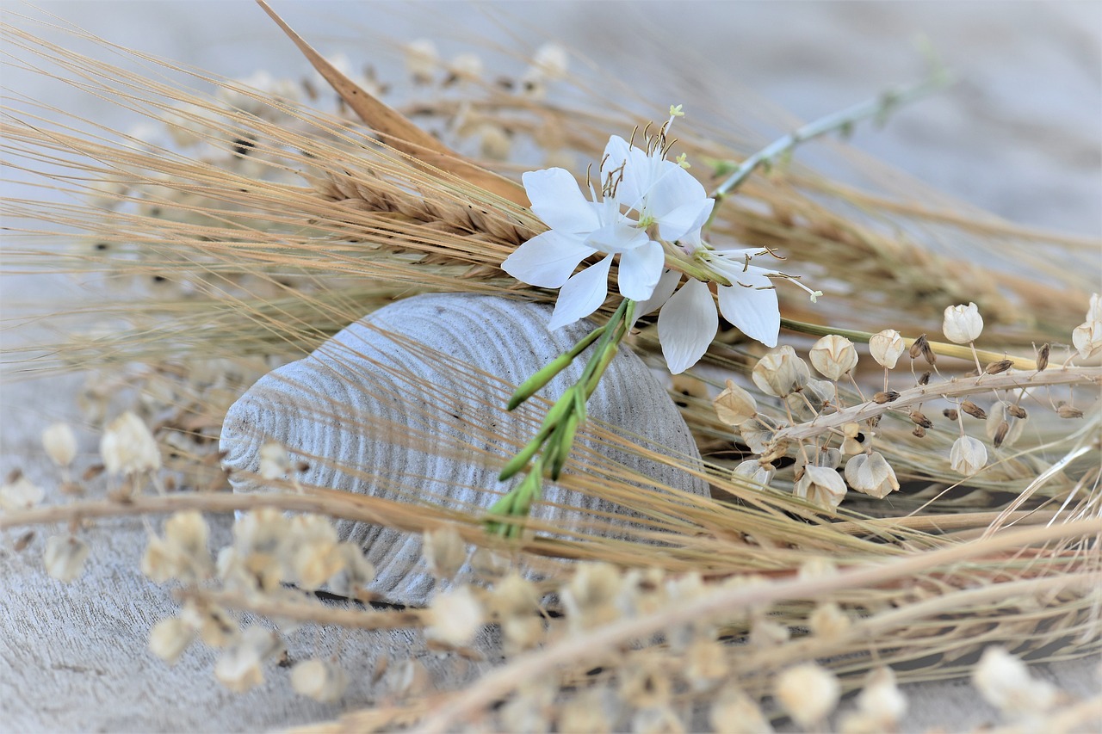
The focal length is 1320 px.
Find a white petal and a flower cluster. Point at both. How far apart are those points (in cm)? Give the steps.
White petal: at (687, 325), depth ≈ 18.0 cm
Flower cluster: at (645, 249), depth ≈ 17.3 cm
Gap in the image plane ≈ 1.2 cm
Depth gap = 18.0 − 17.3 = 0.7 cm
Distance = √(gap in the image plane² + depth gap²) = √(1.2² + 0.7²) = 1.4 cm
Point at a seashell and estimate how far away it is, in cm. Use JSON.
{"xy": [447, 420], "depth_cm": 18.3}
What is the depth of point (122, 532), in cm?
22.0
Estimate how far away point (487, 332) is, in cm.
19.2
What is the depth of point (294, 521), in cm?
14.7
